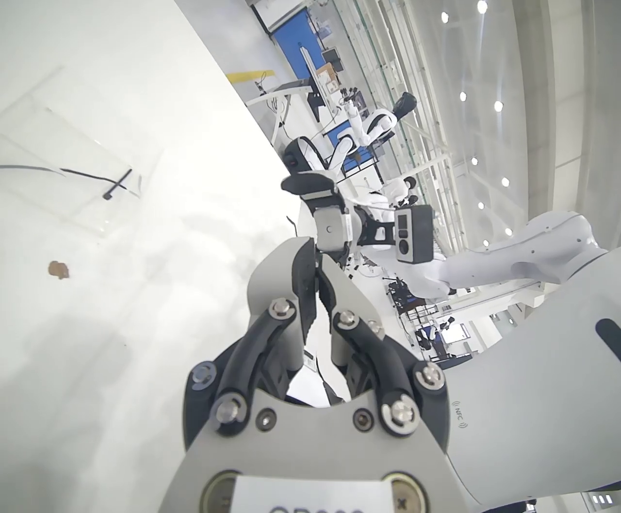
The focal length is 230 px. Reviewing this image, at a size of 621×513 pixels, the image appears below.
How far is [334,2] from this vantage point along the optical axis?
14.045 feet

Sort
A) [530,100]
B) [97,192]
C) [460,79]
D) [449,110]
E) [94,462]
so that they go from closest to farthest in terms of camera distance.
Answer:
[94,462]
[97,192]
[530,100]
[460,79]
[449,110]

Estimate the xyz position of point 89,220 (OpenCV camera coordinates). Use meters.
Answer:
(-0.182, -0.029, 0.176)

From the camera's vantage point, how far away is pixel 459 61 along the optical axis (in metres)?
4.07

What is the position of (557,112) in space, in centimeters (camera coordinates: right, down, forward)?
(349.8, -208.8, 298.9)

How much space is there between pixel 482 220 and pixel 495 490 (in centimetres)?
679.0

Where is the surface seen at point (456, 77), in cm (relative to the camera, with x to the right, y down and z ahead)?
(273.5, -350.8, 431.1)

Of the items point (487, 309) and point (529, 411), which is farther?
point (487, 309)

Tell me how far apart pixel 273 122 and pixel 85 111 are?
2922mm

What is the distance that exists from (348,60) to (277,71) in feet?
6.25

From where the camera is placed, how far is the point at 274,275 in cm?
10.1

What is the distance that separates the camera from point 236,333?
0.888 feet

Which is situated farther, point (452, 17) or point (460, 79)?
point (460, 79)

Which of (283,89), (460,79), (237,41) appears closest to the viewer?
(283,89)

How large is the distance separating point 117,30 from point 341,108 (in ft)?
7.04

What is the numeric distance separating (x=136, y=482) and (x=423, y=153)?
6.46 m

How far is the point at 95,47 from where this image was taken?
0.23 meters

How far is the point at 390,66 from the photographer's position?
15.635ft

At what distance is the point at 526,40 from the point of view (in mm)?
2832

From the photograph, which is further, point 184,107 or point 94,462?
point 184,107

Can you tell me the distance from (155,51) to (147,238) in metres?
0.32

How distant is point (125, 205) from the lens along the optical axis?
208 mm

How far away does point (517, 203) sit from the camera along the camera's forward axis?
4.64 metres
